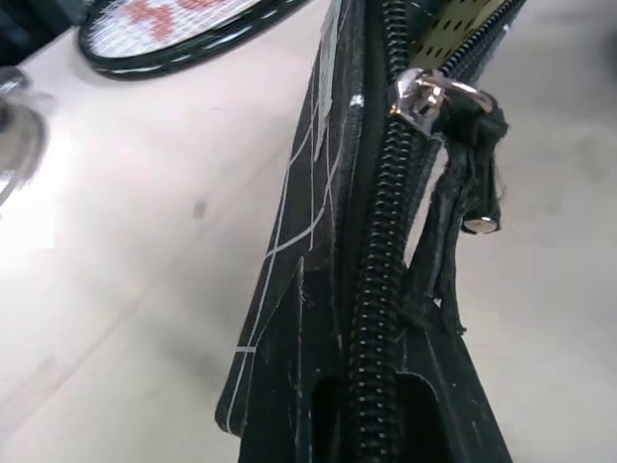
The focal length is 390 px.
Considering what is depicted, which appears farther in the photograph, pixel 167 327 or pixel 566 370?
pixel 167 327

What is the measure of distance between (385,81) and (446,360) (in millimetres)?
49

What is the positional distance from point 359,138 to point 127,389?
0.171m

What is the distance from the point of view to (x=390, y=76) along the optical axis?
7.2cm

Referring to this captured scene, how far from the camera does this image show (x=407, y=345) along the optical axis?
62mm

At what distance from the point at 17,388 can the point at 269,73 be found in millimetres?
251

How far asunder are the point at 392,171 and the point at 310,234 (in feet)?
0.137

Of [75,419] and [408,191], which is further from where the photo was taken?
[75,419]

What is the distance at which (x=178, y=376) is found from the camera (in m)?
0.179

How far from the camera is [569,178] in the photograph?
174 mm

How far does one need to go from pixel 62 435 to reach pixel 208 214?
0.422 ft

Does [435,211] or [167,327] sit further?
[167,327]

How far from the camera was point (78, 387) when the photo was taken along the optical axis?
19.1cm

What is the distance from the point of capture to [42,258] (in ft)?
0.811

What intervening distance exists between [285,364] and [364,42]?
6.4 centimetres

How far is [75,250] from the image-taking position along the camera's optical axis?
0.795 ft

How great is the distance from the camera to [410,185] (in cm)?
6.5

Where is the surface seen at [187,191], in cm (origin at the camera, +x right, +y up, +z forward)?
(-7.5, 2.5, 24.3)

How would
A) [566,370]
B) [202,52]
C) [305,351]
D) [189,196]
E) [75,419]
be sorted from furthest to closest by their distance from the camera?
[202,52]
[189,196]
[75,419]
[566,370]
[305,351]

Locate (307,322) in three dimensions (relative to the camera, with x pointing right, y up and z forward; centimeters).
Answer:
(0.0, -1.5, 6.3)

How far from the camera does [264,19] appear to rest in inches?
12.64

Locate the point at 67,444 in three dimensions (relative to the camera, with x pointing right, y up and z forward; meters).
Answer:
(-0.110, -0.098, 0.176)

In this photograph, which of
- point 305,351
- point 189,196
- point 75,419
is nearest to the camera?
point 305,351
